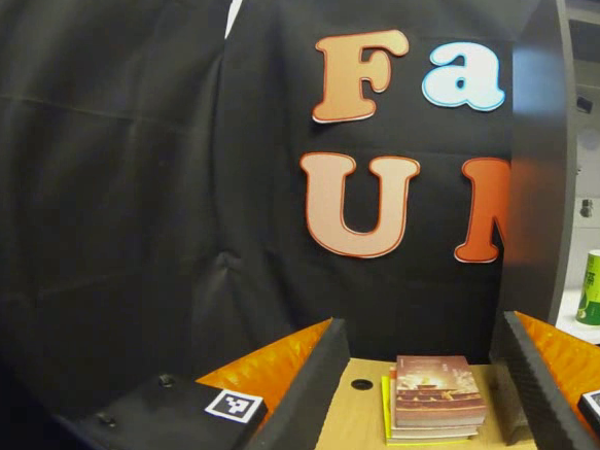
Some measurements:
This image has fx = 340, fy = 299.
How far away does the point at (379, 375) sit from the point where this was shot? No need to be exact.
845 millimeters
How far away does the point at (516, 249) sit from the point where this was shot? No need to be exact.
554 millimeters
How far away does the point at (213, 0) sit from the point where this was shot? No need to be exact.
876 millimeters
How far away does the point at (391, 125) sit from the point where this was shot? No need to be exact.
856 millimeters
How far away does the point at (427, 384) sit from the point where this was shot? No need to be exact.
602 millimeters
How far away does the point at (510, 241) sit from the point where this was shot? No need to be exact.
594 millimeters
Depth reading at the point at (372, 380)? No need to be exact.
821 millimeters
